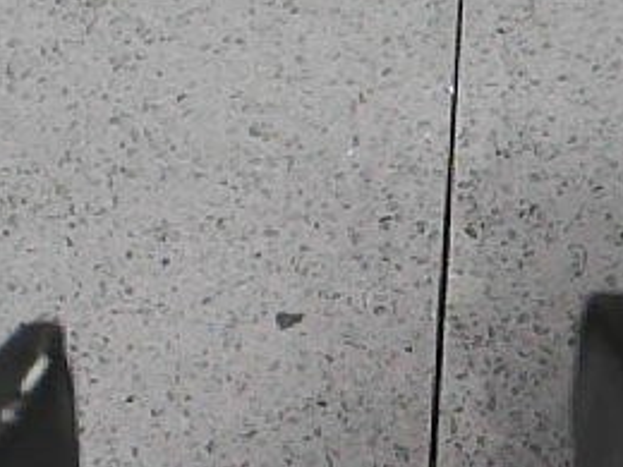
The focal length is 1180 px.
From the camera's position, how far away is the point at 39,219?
1.126 ft

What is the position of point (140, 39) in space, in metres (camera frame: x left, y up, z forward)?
(0.052, 0.058, 0.352)

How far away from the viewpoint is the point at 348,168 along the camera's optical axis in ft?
1.104

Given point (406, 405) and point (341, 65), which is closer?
point (406, 405)

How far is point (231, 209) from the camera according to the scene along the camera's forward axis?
338 mm

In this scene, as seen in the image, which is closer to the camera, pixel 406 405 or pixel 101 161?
pixel 406 405

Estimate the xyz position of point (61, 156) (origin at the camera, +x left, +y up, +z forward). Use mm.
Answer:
(73, 22, 346)

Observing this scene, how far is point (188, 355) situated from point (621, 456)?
236 mm

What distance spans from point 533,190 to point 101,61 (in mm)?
133

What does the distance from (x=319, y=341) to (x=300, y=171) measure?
4.8 cm

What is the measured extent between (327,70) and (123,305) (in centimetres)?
8.9

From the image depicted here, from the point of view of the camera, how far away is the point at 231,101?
345 mm

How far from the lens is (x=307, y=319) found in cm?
32.9

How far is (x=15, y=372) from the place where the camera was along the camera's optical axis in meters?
0.102

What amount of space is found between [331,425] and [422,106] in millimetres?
92

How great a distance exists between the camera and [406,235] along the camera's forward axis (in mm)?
331

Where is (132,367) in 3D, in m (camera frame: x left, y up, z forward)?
(0.049, -0.036, 0.331)

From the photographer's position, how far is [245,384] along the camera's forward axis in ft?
1.074

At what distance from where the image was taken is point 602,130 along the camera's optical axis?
1.087 feet
